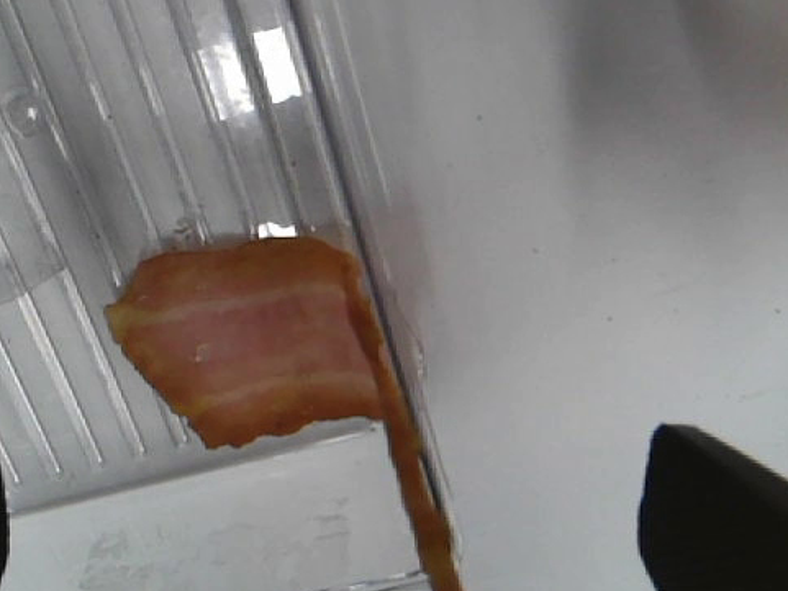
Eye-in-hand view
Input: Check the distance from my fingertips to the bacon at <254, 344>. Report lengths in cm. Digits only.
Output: 6.5
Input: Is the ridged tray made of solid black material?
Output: No, the ridged tray is clear.
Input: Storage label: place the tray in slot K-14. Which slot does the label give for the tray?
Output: Slot K-14
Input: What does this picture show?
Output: A reddish-brown, bacon-like strip lies in a clear ridged plastic tray on a white surface, with part of it running along the tray's edge and dark gripper parts at the sides of the view.
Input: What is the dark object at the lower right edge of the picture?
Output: A gripper finger
